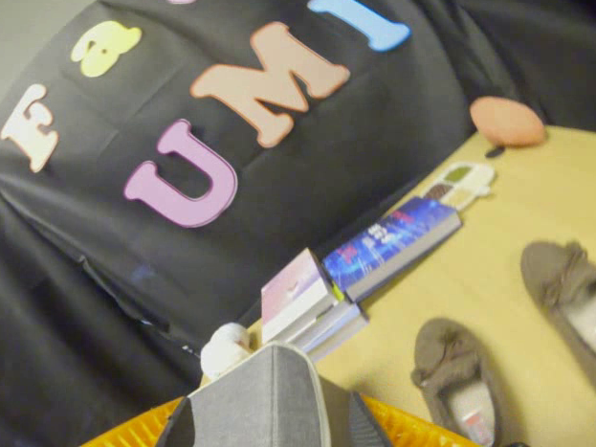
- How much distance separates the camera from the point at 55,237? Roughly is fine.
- 86 cm
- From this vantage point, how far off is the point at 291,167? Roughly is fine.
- 88 cm
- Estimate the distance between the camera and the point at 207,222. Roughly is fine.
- 92 cm
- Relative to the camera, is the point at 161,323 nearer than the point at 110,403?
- no
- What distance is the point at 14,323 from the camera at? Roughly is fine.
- 55 cm
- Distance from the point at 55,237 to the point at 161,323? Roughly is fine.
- 54 cm
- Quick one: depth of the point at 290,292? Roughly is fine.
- 61 cm
